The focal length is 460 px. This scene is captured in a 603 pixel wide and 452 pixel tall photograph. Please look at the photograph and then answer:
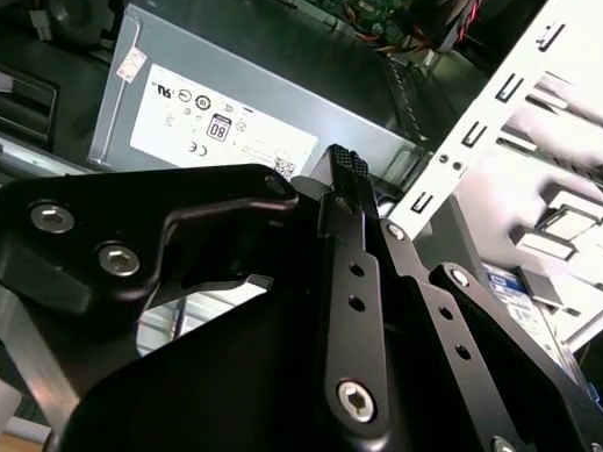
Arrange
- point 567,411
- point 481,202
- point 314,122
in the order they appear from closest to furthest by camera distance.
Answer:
point 567,411
point 314,122
point 481,202

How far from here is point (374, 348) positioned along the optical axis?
0.076 meters

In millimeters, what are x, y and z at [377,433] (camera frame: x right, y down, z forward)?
(10, 28, 62)

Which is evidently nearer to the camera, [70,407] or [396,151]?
[70,407]

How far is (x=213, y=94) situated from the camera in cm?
19.8

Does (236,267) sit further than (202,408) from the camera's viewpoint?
Yes

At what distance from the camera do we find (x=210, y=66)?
7.52 inches

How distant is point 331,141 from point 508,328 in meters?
0.125

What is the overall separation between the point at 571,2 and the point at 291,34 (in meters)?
0.141

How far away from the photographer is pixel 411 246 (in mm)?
124

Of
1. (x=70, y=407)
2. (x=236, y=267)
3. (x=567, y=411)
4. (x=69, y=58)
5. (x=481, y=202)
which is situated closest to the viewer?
(x=70, y=407)

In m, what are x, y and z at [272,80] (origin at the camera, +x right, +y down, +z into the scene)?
(-0.012, -0.062, 0.193)

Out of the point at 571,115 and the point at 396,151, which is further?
the point at 571,115

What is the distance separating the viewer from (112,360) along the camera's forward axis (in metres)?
0.070

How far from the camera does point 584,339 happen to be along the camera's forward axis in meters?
0.495

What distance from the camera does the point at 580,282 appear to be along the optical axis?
452 mm

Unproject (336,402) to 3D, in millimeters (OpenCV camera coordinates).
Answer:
(5, 24, 63)

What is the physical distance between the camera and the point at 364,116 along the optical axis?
202 millimetres

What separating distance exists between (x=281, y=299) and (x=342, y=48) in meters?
0.228

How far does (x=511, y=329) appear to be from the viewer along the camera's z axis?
0.104 m

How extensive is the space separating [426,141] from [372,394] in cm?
16.8

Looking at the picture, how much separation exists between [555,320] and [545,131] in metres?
0.230

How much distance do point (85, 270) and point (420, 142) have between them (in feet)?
0.559
